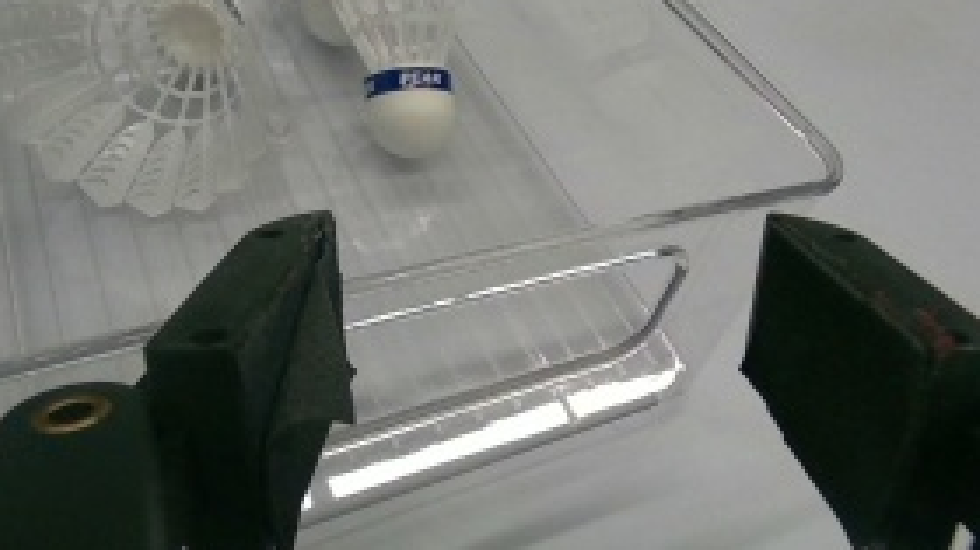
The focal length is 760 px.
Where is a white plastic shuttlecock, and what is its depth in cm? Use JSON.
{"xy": [127, 78], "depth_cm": 21.3}
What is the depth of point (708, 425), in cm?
19.7
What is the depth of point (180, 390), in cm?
7.5
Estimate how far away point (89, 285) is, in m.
0.186
